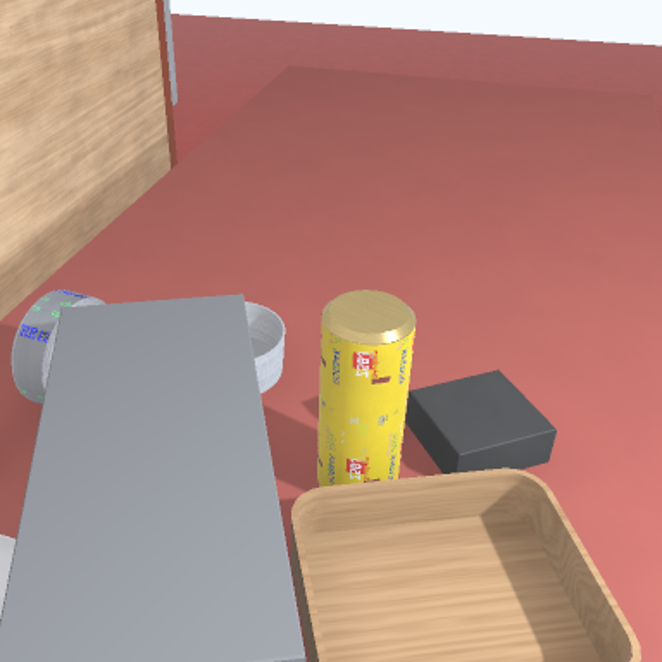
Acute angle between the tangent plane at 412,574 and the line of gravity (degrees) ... 90
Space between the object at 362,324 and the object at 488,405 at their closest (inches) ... 1.2
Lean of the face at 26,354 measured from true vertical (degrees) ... 29
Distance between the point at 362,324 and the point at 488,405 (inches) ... 5.9
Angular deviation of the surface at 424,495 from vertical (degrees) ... 0
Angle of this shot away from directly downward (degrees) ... 55
